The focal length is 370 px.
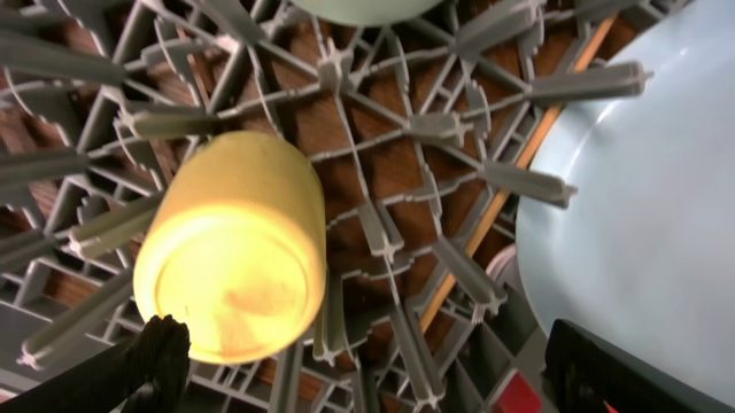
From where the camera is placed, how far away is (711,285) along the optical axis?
14.0 cm

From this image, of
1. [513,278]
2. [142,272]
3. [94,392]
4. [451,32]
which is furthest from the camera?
[513,278]

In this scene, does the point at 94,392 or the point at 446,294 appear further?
the point at 446,294

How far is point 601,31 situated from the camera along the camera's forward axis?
203 mm

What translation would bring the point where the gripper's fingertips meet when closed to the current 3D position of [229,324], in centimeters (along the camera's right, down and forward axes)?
(-4.2, 0.2, 2.0)

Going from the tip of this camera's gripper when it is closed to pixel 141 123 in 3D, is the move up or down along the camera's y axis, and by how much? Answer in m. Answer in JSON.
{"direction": "up", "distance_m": 0.063}

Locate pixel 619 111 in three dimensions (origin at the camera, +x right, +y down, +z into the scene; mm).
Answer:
(131, -50, 192)

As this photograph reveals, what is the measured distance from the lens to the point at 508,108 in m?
0.221

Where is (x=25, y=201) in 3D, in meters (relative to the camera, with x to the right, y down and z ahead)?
(-0.190, -0.004, 0.204)

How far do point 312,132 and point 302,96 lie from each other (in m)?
0.021

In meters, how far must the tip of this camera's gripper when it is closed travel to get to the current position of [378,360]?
0.174

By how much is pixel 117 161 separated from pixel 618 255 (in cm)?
26.7

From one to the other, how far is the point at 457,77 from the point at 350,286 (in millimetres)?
145

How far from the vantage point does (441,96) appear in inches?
8.40

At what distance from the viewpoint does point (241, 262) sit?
0.360ft

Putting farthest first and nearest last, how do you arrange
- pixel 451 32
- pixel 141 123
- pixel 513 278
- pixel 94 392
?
1. pixel 513 278
2. pixel 451 32
3. pixel 141 123
4. pixel 94 392

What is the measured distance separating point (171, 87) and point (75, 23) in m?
0.059

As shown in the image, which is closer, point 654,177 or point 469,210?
point 654,177

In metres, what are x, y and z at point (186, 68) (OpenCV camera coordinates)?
(-0.093, -0.072, 0.190)

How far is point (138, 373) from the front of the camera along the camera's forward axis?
0.249 ft

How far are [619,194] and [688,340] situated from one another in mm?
72

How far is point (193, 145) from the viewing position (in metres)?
0.203

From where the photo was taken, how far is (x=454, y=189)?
0.689 ft

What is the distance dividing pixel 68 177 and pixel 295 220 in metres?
0.165

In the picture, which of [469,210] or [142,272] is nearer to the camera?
[142,272]

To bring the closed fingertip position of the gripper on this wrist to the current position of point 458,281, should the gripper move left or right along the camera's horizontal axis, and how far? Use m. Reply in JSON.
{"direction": "right", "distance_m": 0.046}

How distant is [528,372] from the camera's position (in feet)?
0.626
